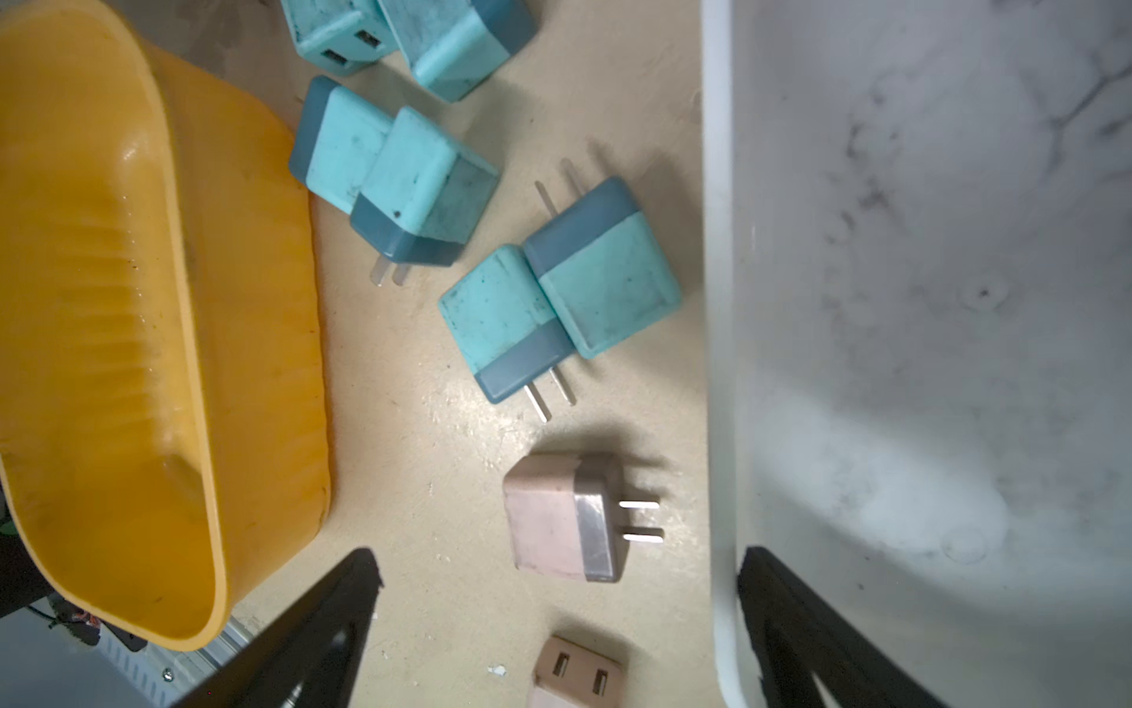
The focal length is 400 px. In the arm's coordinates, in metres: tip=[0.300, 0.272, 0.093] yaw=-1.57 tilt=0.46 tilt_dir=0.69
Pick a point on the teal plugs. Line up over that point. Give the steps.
Teal plugs: pixel (569, 294)
Where the gripper would land: (610, 471)
Error right in the image ~ -0.013 m
Error up in the image ~ 0.064 m
Image right, in the arm's axes = (cos(yaw), sin(yaw)) = (cos(-1.57), sin(-1.57)) = (0.001, -1.000)
Image up, in the arm's axes = (-sin(yaw), cos(yaw)) = (1.000, 0.001)
Move = error right * image right + error up * image up = -0.013 * (0.001, -1.000) + 0.064 * (1.000, 0.001) = (0.064, 0.013) m
Goal = tip + move = (0.300, 0.272) + (0.064, 0.013) = (0.364, 0.285) m
Length of the move = sqrt(0.064**2 + 0.013**2) = 0.065 m
Lined up before the move (within 0.02 m)? 0.065 >= 0.02, so no
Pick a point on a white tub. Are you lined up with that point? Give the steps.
White tub: pixel (918, 306)
Where the gripper would land: (610, 471)
Error right in the image ~ 0.099 m
Error up in the image ~ 0.061 m
Image right, in the arm's axes = (cos(yaw), sin(yaw)) = (cos(-1.57), sin(-1.57)) = (0.001, -1.000)
Image up, in the arm's axes = (-sin(yaw), cos(yaw)) = (1.000, 0.001)
Move = error right * image right + error up * image up = 0.099 * (0.001, -1.000) + 0.061 * (1.000, 0.001) = (0.061, -0.099) m
Goal = tip + move = (0.300, 0.272) + (0.061, -0.099) = (0.361, 0.173) m
Length of the move = sqrt(0.061**2 + (-0.099)**2) = 0.116 m
Lined up (within 0.02 m)? 0.116 >= 0.02, so no
